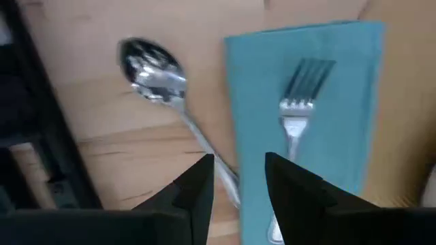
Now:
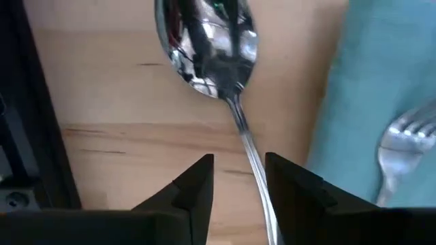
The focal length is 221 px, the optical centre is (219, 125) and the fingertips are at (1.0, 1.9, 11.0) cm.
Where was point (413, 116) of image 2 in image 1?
[294, 93]
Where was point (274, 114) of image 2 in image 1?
[207, 109]
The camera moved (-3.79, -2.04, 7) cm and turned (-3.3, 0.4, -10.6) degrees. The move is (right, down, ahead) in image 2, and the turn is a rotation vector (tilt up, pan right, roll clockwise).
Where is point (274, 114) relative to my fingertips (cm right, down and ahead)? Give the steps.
Same point in image 1: (207, 109)
Lens distortion: small
With the camera's turn undone = (207, 109) rotated by (3.3, -0.4, 10.6) degrees = (210, 94)
Parallax in x = 210 − 274 = -64 px
Pixels from centre = 210 − 219 = -9 px
Depth = (focal length × move right − pixels from centre × move ahead) / parallax = (221 × (-3.79) − (-9) × 7) / (-64) = (-837.59 − (-63)) / (-64) = -774.59 / (-64) = 12.1 cm
Right of the camera = (x − centre x) × depth / focal length = (274 − 219) × 12.1 / 221 = 3.0 cm
Down from the camera = (y − centre y) × depth / focal length = (114 − 125) × 12.1 / 221 = -0.6 cm
Offset = (right, down, depth) − fingertips = (3.0, -0.6, 12.1) − (1.0, 1.9, 11.0) = (2.0, -2.5, 1.1) cm
If I closed now, would that point be between the fingertips? no
